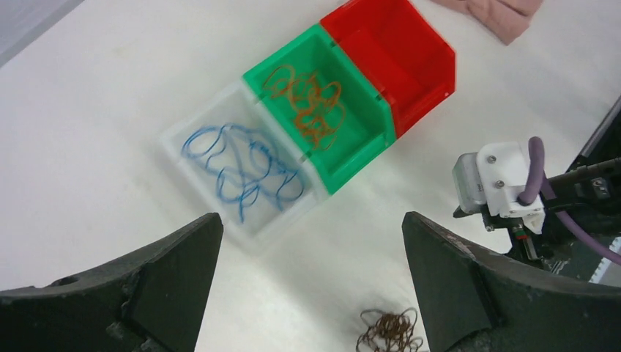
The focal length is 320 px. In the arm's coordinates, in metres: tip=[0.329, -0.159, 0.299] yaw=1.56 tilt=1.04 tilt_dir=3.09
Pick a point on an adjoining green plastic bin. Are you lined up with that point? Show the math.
Adjoining green plastic bin: pixel (351, 166)
Going straight down, the gripper lands at: (298, 223)
Error right in the image ≈ 0.068 m
Error up in the image ≈ 0.074 m
Image right, in the arm's axes = (cos(yaw), sin(yaw)) = (cos(1.56), sin(1.56)) = (0.011, 1.000)
Image up, in the arm's axes = (-sin(yaw), cos(yaw)) = (-1.000, 0.011)
Move = error right · image right + error up · image up = 0.068 · (0.011, 1.000) + 0.074 · (-1.000, 0.011) = (-0.073, 0.069) m
Target = tip + move = (0.329, -0.159) + (-0.073, 0.069) = (0.256, -0.090) m
Distance to move = √((-0.073)² + 0.069²) = 0.100 m
Lined up (within 0.02 m)? 0.100 ≥ 0.02, so no
